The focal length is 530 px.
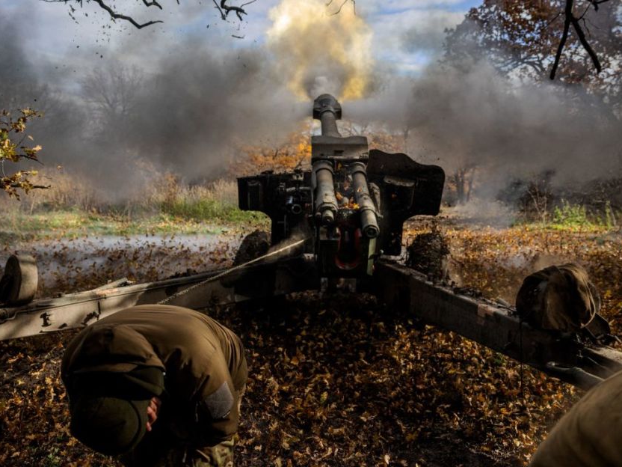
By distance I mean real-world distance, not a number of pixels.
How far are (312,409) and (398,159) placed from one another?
3695 mm

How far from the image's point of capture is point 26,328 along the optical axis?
175 inches

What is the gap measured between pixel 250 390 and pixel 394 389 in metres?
1.37

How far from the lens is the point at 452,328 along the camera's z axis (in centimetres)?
473

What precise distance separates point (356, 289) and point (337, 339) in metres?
0.73

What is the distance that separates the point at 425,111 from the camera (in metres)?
12.6

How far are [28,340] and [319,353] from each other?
343 centimetres

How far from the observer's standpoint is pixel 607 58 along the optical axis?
13031 mm

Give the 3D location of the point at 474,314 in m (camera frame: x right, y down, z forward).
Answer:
(1.33, 0.66, 4.33)

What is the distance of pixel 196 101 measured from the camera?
14093mm

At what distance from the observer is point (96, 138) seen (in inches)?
601

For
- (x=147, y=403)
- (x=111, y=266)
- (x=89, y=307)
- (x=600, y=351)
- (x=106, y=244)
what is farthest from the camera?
(x=106, y=244)

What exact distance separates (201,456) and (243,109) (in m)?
12.5

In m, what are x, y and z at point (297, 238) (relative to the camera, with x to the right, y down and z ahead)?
(-0.19, 0.07, 7.14)

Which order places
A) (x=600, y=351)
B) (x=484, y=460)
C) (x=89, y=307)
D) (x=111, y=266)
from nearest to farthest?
(x=600, y=351)
(x=484, y=460)
(x=89, y=307)
(x=111, y=266)

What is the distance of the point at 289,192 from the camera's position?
692 centimetres

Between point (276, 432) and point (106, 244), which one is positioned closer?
point (276, 432)

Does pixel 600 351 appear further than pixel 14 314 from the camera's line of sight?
No

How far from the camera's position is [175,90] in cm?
1424

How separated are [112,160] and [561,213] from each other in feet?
43.1

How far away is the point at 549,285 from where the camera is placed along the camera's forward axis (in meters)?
3.46

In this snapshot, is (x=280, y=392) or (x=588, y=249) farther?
(x=588, y=249)

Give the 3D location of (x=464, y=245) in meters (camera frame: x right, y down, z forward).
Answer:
(3.48, 0.28, 12.05)
